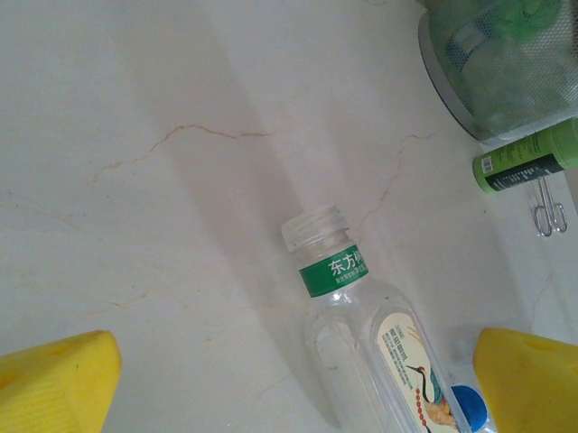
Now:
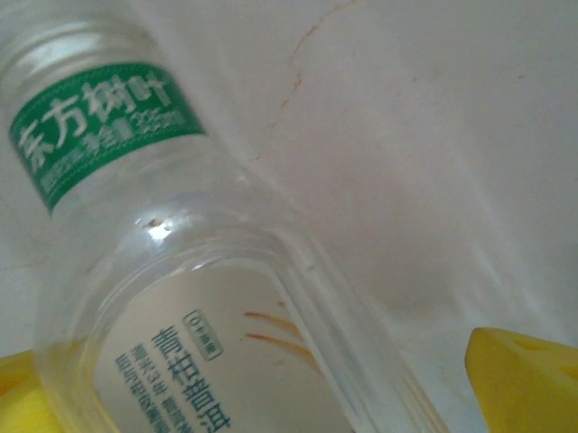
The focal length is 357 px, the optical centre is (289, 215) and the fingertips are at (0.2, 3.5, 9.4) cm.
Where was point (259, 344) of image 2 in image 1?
[411, 336]
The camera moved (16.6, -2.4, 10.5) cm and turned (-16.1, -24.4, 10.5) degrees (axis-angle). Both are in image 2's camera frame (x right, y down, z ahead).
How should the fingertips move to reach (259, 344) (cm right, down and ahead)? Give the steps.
Same point in image 1: (411, 336)
Lens distortion: small
With the camera's turn undone = (411, 336) rotated by (16.1, 24.4, -10.5) degrees = (629, 204)
Disparity in x = 629 − 259 = 370 px
Pixels from centre = 629 − 289 = 340 px
Depth = (focal length × move right − pixels from centre × move ahead) ÷ disparity = (357 × 16.6 − 340 × 10.5) ÷ 370 = (5926.2 − 3570) ÷ 370 = 2356.2 ÷ 370 = 6.4 cm
Right of the camera = (x − centre x) × depth ÷ focal length = (259 − 289) × 6.4 ÷ 357 = -0.5 cm
Down from the camera = (y − centre y) × depth ÷ focal length = (344 − 215) × 6.4 ÷ 357 = 2.3 cm
Offset = (right, down, depth) − fingertips = (-0.5, 2.3, 6.4) − (0.2, 3.5, 9.4) = (-0.7, -1.2, -3.0) cm
Would closing now pinch that exact spot? no
